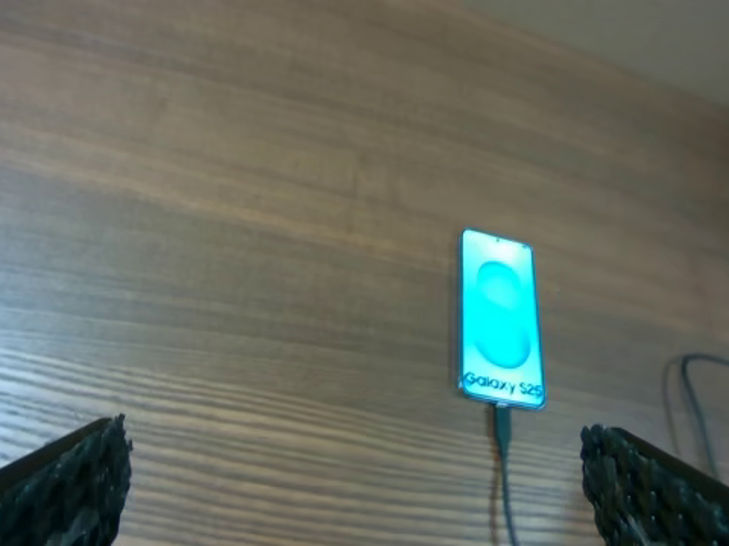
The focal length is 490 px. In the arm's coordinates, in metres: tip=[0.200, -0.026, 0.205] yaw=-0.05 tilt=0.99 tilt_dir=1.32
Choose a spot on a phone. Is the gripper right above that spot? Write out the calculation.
Phone: pixel (503, 373)
Where the gripper would land: (245, 511)
Error right in the image ≈ 0.176 m
Error up in the image ≈ 0.098 m
Image right, in the arm's axes = (cos(yaw), sin(yaw)) = (cos(-0.05), sin(-0.05)) = (0.999, -0.050)
Image up, in the arm's axes = (-sin(yaw), cos(yaw)) = (0.050, 0.999)
Move = error right * image right + error up * image up = 0.176 * (0.999, -0.050) + 0.098 * (0.050, 0.999) = (0.181, 0.089) m
New position = tip + move = (0.200, -0.026) + (0.181, 0.089) = (0.381, 0.063) m
Length of the move = sqrt(0.181^2 + 0.089^2) = 0.202 m
Lined up (within 0.02 m)? 0.202 >= 0.02, so no
